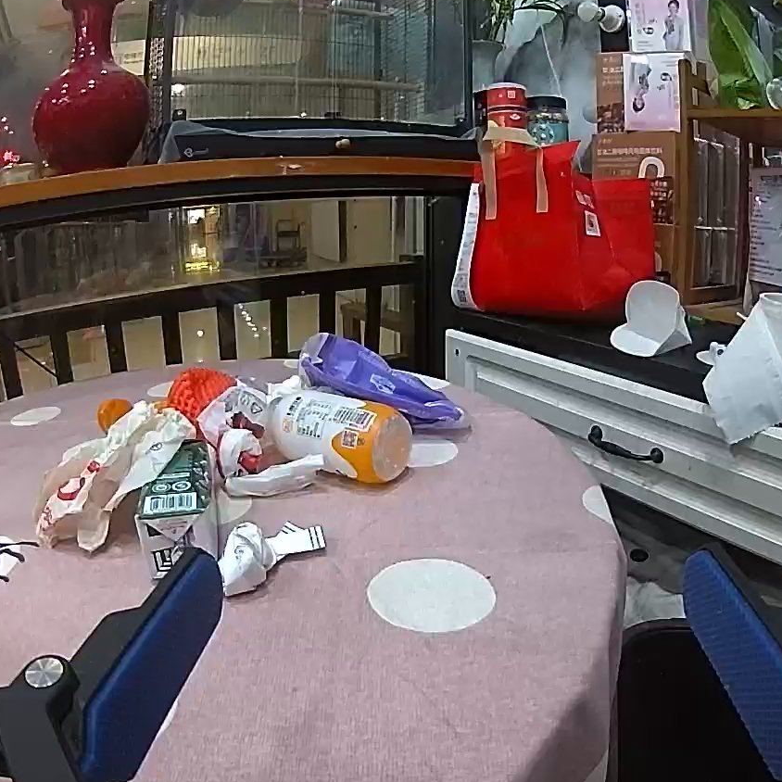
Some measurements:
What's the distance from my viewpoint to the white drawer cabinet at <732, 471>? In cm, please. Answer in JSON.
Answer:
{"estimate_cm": 56.3}
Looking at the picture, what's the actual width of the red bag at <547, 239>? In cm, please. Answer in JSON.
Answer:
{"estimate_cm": 28.4}
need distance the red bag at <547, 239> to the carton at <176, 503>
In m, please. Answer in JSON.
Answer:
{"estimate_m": 0.636}
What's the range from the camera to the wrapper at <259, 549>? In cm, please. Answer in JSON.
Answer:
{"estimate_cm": 29.9}
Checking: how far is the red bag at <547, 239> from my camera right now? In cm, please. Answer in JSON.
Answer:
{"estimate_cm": 78.7}
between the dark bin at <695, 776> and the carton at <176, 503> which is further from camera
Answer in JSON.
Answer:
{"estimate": "dark bin"}
